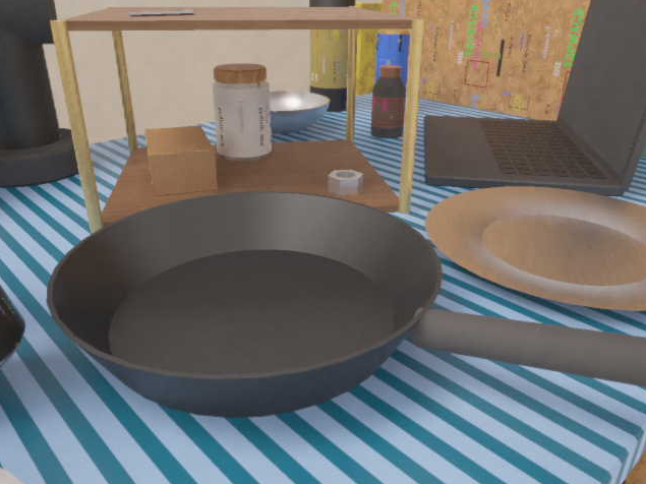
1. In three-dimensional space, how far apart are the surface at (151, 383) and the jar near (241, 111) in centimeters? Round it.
43 cm
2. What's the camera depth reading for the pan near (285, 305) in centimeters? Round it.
37 cm
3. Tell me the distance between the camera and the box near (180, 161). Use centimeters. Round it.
54 cm
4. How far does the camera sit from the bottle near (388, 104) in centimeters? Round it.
77 cm
